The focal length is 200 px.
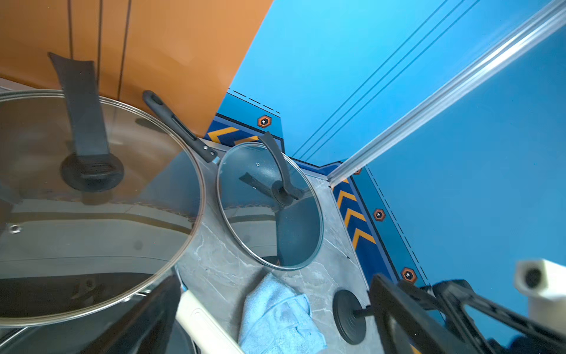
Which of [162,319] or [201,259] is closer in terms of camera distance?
[162,319]

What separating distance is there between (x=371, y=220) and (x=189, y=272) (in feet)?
2.17

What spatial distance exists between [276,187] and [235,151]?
130 millimetres

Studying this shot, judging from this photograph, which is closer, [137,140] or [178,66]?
[137,140]

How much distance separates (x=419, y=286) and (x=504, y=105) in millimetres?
539

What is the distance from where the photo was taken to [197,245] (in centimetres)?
39.8

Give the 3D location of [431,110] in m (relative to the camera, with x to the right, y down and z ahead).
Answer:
(0.513, -0.197, 0.654)

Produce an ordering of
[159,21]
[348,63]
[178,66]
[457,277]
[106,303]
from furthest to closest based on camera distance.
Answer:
[457,277] > [348,63] > [178,66] > [159,21] > [106,303]

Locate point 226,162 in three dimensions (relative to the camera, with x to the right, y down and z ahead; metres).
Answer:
(-0.116, -0.023, 0.459)

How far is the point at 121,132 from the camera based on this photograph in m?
0.36

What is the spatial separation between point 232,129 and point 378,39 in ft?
1.40

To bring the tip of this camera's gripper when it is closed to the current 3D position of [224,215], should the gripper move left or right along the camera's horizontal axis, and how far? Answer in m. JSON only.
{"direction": "left", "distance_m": 0.097}

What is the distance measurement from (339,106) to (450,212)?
1.455 feet

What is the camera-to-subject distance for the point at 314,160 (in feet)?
2.64

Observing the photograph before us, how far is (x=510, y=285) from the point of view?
47.6cm

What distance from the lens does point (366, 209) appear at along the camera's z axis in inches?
30.91

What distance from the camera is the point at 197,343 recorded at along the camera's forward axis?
9.49 inches

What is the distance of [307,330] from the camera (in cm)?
44.6

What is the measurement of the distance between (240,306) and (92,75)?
0.42 m

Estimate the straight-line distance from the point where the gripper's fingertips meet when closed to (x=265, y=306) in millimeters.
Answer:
358

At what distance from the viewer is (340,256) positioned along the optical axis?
25.64 inches

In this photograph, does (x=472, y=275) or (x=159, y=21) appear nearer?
(x=159, y=21)

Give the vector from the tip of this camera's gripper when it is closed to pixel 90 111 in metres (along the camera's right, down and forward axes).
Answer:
(-0.226, -0.121, 0.144)

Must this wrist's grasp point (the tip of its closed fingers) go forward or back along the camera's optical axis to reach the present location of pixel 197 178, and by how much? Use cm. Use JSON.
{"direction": "forward", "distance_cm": 28.0}

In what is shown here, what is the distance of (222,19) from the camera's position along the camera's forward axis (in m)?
0.37

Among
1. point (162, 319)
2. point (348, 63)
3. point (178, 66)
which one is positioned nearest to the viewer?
point (162, 319)

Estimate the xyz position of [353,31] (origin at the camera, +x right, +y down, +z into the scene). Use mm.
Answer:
(171, -296, 439)
